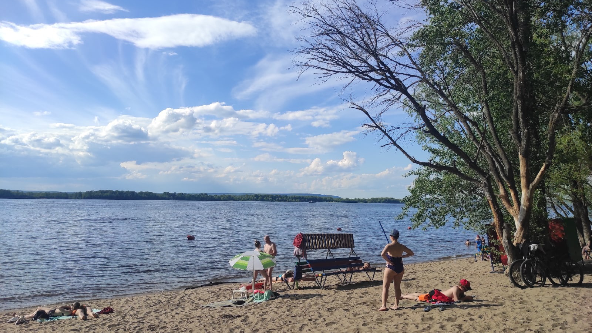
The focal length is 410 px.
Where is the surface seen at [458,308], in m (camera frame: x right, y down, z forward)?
(3.13, 2.73, 7.88)

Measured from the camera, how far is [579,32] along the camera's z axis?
14148mm

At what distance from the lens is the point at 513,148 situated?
12000 millimetres

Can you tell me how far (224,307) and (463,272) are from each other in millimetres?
9023

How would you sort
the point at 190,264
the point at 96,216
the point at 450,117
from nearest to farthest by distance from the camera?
the point at 450,117
the point at 190,264
the point at 96,216

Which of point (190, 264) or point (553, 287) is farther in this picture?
point (190, 264)

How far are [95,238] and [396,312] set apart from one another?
34.8 meters

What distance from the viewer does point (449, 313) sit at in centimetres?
756

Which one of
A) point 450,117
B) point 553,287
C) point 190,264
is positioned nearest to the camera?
point 553,287

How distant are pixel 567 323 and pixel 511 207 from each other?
4.52 metres

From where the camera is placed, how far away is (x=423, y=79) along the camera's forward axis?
35.8ft

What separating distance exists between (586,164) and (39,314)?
16251 mm

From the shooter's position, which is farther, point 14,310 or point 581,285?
point 14,310

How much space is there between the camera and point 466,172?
529 inches

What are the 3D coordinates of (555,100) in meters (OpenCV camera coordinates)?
(6.88, -1.76, 10.87)

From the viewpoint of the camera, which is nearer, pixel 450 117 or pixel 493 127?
pixel 493 127

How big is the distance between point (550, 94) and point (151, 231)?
4134 cm

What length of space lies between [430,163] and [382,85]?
2447 mm

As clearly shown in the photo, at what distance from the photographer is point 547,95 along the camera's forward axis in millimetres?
10719

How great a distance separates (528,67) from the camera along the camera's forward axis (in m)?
10.3

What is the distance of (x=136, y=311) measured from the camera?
10797 mm

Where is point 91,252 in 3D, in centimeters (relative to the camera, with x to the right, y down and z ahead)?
(-1362, 569, 2728)

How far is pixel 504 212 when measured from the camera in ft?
41.2
